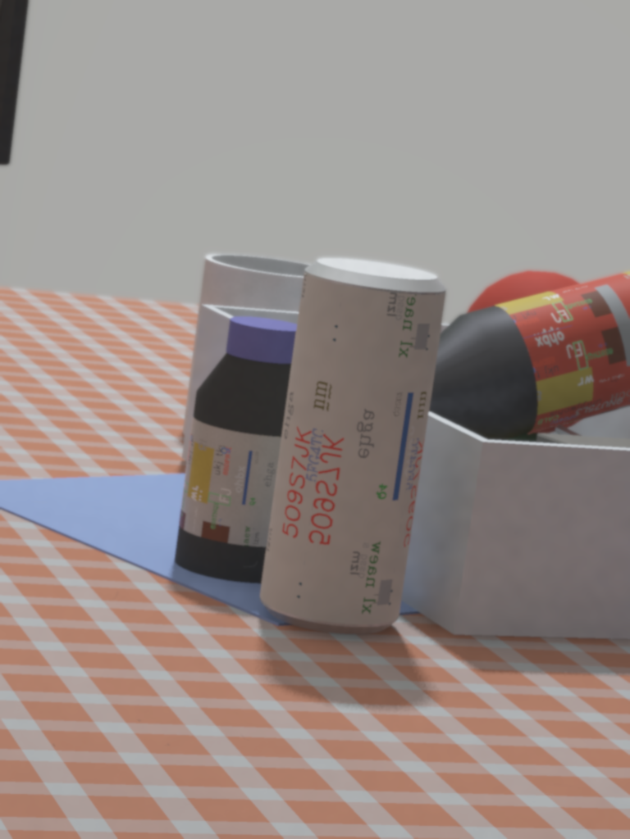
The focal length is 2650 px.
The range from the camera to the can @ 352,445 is 964 millimeters.
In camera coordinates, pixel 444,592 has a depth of 1012 millimeters.
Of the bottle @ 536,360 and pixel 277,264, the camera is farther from pixel 277,264.
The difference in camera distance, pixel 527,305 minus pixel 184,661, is 212 millimeters.
